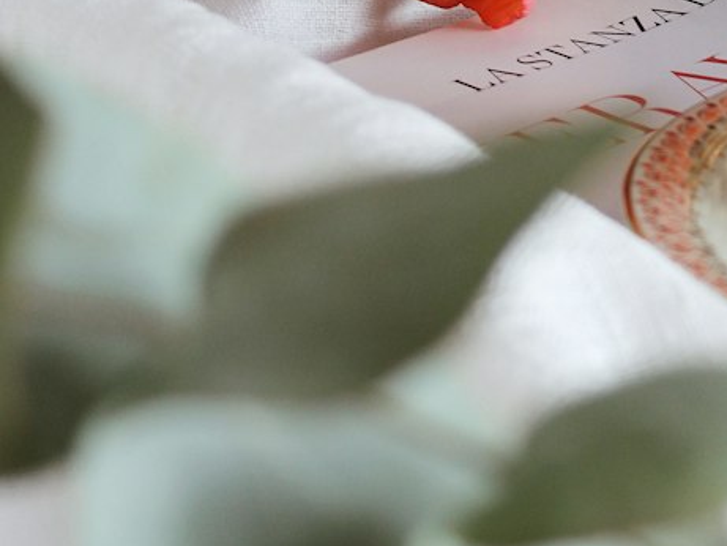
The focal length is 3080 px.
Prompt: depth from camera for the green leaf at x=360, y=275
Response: 28.7 cm

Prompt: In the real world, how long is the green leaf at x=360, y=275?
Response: 4.4 cm

